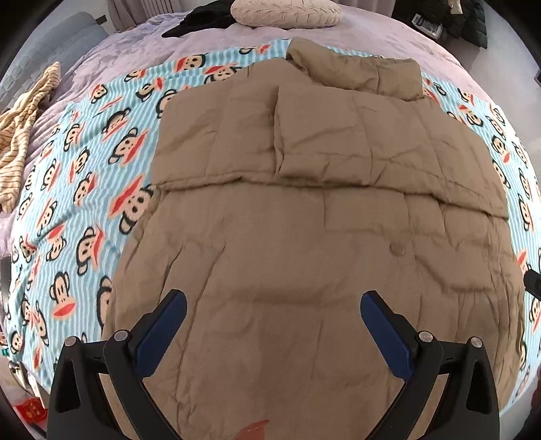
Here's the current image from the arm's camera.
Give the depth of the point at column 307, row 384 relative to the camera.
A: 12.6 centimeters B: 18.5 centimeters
A: 12.6 centimeters
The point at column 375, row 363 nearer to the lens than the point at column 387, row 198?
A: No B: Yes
B: Yes
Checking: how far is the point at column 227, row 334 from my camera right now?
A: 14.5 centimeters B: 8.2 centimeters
A: 14.5 centimeters
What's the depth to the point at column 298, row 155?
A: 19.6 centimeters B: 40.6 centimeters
A: 19.6 centimeters
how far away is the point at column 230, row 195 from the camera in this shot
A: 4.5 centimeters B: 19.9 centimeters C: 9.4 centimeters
B: 19.9 centimeters
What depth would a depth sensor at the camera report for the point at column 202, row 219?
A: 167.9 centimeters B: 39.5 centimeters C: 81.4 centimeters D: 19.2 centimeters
D: 19.2 centimeters
